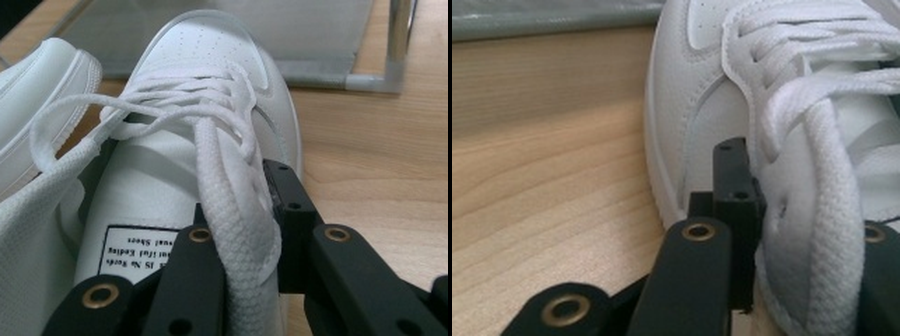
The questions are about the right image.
The range from the camera to pixel (x=825, y=88) is 9.9 cm.
In this image, the depth of pixel (x=854, y=28) is roughly 14.7 cm.
When pixel (x=829, y=232) and pixel (x=590, y=41) are compared by distance to the camera, the closer is pixel (x=829, y=232).
Pixel (x=814, y=184) lies at roughly 7.8 cm from the camera.
The camera is separated from pixel (x=520, y=54) by 20.6 cm.
Measured point to point, pixel (x=854, y=28) and pixel (x=829, y=232) are 11.1 cm apart.
Pixel (x=465, y=28) has a depth from the camera of 20.1 cm.
